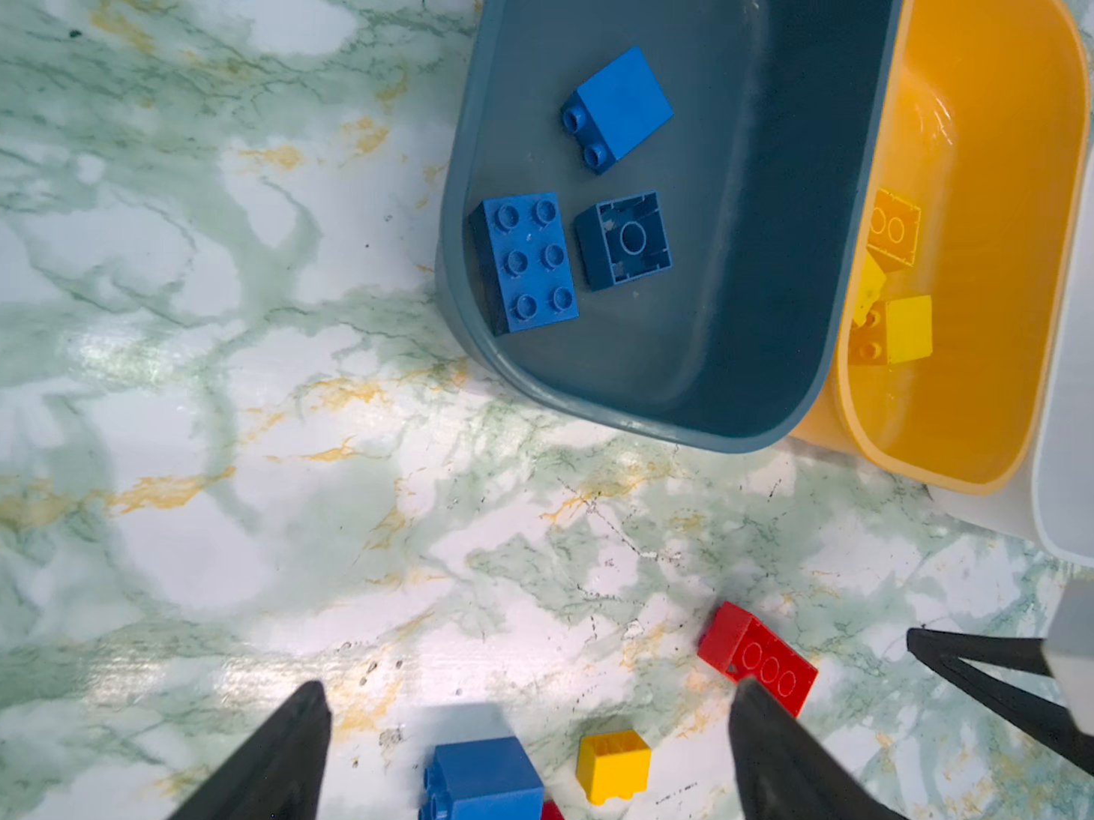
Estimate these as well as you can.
Query: If the blue brick at pixel (x=478, y=816) got shoved toward the small red lego at pixel (x=743, y=647), would it move to the right from the camera's view?
Result: yes
Query: If the small red lego at pixel (x=743, y=647) and the blue brick at pixel (x=478, y=816) exchange spots in this image, where does the small red lego at pixel (x=743, y=647) sit relative to the blue brick at pixel (x=478, y=816), left or right?
Result: left
